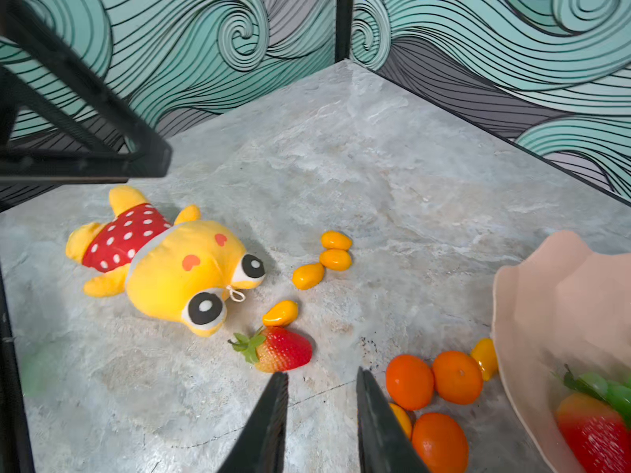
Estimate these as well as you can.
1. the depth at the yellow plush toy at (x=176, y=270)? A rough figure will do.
246 mm
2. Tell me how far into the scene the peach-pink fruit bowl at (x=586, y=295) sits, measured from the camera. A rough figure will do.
280 mm
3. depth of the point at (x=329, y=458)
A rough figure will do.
231 mm
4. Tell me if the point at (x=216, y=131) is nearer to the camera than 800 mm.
Yes
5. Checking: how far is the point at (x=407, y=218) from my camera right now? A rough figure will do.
373 mm
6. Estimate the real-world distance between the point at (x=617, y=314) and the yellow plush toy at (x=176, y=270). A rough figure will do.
446 mm
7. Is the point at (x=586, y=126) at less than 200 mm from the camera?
No
